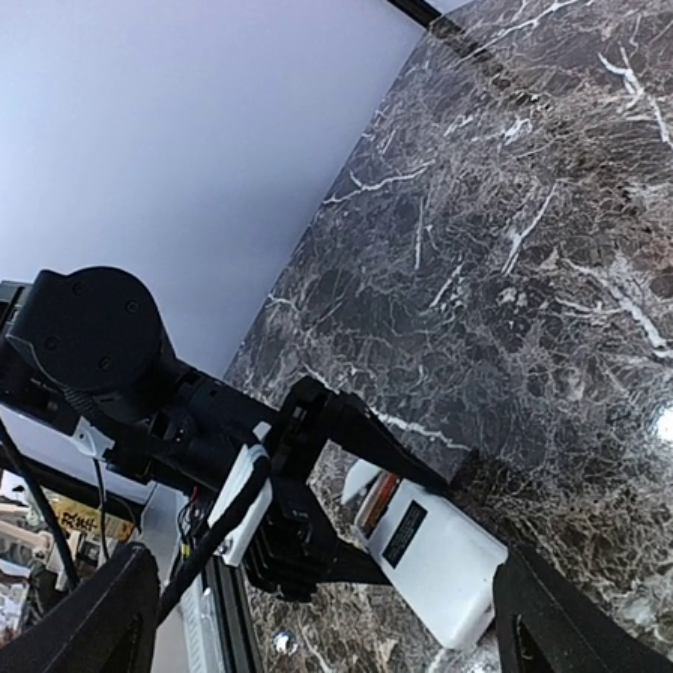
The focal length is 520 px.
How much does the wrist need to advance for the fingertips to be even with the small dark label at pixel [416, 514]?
12.8 cm.
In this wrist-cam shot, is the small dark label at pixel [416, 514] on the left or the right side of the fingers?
Right.
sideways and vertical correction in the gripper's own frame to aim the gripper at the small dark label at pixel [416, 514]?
4.8 cm to the right, 12.3 cm down.
